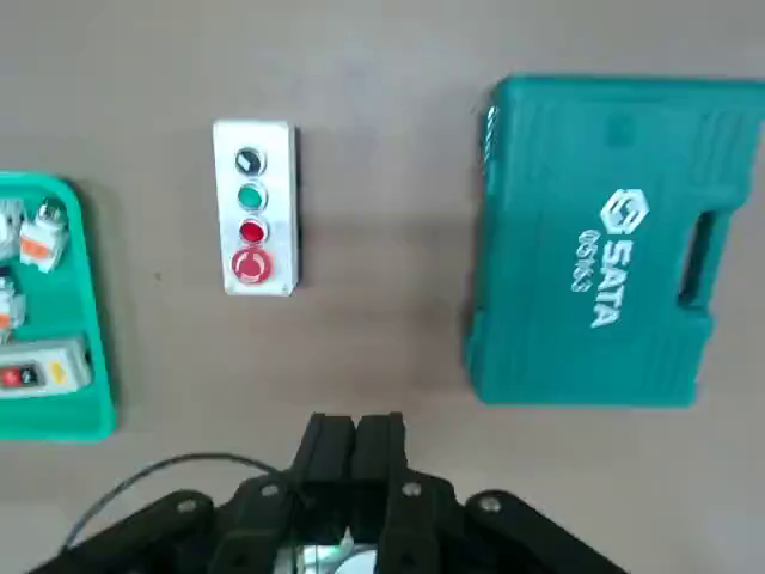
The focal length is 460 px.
Looking at the red emergency stop button at (251, 262), how wide is it?
[A] 25 mm
[B] 39 mm
[C] 11 mm
[D] 17 mm
B
I want to know how far the red emergency stop button at (251, 262) is from the camera.
[A] 456 mm
[B] 817 mm
[C] 255 mm
[D] 1464 mm
A
